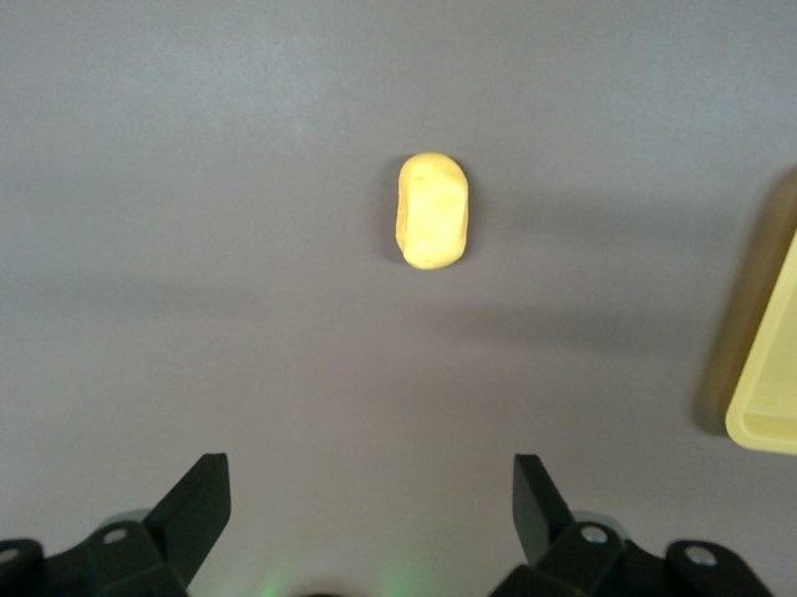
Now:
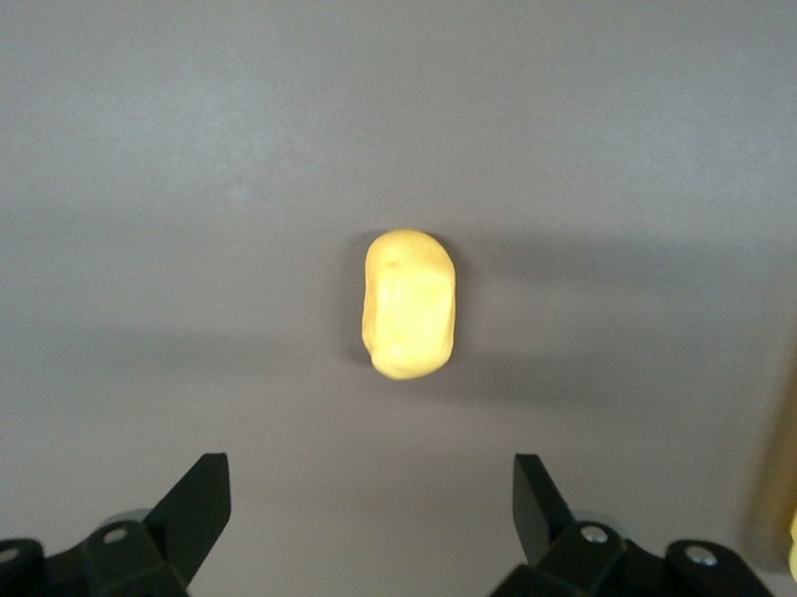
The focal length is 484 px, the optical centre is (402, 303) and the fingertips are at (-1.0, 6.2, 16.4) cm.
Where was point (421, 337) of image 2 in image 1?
[441, 235]
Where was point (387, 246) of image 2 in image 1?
[416, 164]
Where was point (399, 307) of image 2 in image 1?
[425, 211]
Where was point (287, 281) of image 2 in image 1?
[337, 195]
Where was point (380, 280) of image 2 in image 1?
[410, 190]
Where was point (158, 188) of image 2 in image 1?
[237, 121]
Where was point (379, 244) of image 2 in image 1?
[410, 163]
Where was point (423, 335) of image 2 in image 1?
[443, 233]
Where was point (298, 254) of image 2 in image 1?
[346, 174]
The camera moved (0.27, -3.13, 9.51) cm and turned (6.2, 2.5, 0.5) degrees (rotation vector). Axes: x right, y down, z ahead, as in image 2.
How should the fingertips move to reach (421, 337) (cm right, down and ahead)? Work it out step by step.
Same point in image 1: (441, 235)
Lens distortion: small
Corrected for the turn = (441, 235) rotated by (-6.2, -2.5, -0.5) degrees = (419, 288)
Disparity in y = 288 - 337 = -49 px
Pixels from centre = 288 - 303 = -15 px
Depth = (focal length × move down - pixels from centre × move ahead) / disparity = (484 × (-3.13) - (-15) × 9.51) / (-49) = (-1514.92 - (-142.65)) / (-49) = -1372.27 / (-49) = 28.0 cm
Right of the camera = (x - centre x) × depth / focal length = (421 - 402) × 28.0 / 484 = 1.1 cm
Down from the camera = (y - centre y) × depth / focal length = (337 - 303) × 28.0 / 484 = 2.0 cm
From the fingertips = (right, down, depth) - fingertips = (1.1, 2.0, 28.0) - (-1.0, 6.2, 16.4) = (2.1, -4.2, 11.6) cm
If I closed now, would that point be between the fingertips? no
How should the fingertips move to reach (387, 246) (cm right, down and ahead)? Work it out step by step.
Same point in image 1: (416, 164)
Lens distortion: small
Corrected for the turn = (416, 164) rotated by (-6.2, -2.5, -0.5) degrees = (394, 219)
Disparity in y = 219 - 246 = -27 px
Pixels from centre = 219 - 303 = -84 px
Depth = (focal length × move down - pixels from centre × move ahead) / disparity = (484 × (-3.13) - (-84) × 9.51) / (-27) = (-1514.92 - (-798.84)) / (-27) = -716.08 / (-27) = 26.5 cm
Right of the camera = (x - centre x) × depth / focal length = (387 - 402) × 26.5 / 484 = -0.8 cm
Down from the camera = (y - centre y) × depth / focal length = (246 - 303) × 26.5 / 484 = -3.1 cm
From the fingertips = (right, down, depth) - fingertips = (-0.8, -3.1, 26.5) - (-1.0, 6.2, 16.4) = (0.2, -9.3, 10.1) cm
If I closed now, would that point be between the fingertips? no
